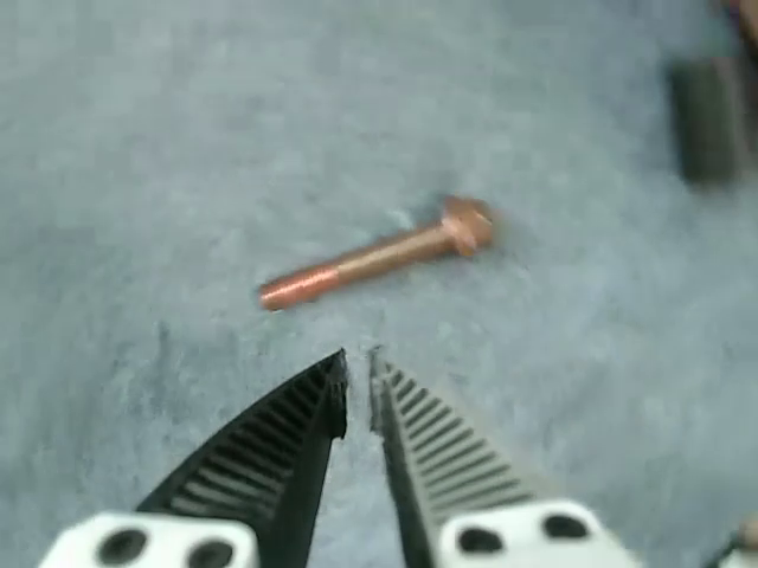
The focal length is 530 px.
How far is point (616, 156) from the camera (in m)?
0.150
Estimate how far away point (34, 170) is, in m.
0.174
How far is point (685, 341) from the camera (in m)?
0.166
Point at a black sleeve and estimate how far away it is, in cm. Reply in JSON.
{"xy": [711, 117], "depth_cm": 13.3}
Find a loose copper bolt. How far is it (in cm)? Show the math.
Pixel: (379, 255)
Opposite edges: (269, 281), (492, 216)
Span in the image = sqrt((492 - 269)**2 + (281 - 216)**2) = 232 px
Real span ~ 7.4 cm
Depth = focal length * real span / span in the image = 530 * 7.4 / 232 = 16.9 cm
